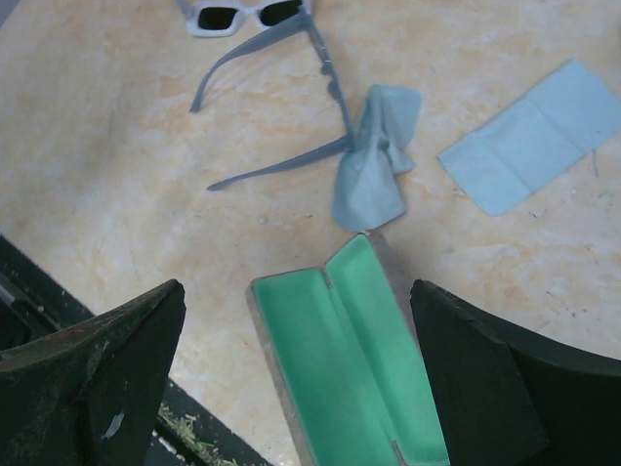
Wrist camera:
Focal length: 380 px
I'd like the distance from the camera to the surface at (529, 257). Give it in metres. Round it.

0.29 metres

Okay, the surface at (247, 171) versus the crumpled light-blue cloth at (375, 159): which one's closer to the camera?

the crumpled light-blue cloth at (375, 159)

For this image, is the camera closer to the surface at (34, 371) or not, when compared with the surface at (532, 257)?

yes

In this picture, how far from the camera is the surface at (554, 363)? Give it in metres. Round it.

0.07 metres

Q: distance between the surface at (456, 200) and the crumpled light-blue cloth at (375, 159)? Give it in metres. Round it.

0.07 metres

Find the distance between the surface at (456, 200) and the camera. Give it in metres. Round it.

0.31 metres

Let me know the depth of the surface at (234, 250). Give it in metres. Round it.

0.35 metres

